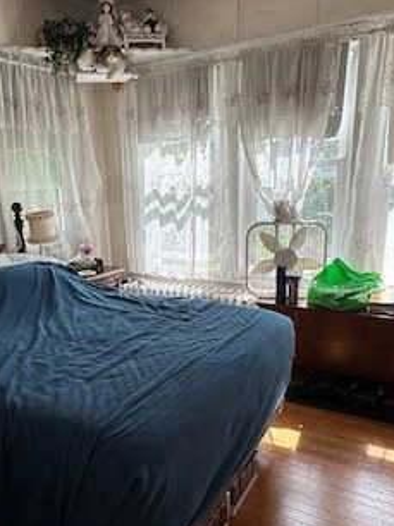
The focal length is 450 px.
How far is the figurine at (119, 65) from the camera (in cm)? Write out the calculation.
Endpoints: (107, 45), (120, 81)
True size ≈ 25.5 cm
Apparent size = √((120 − 107)² + (81 − 45)²) = 38 px
Distance = focal length × true size ÷ apparent size = 450 × 25.5 ÷ 38 = 302.0 cm
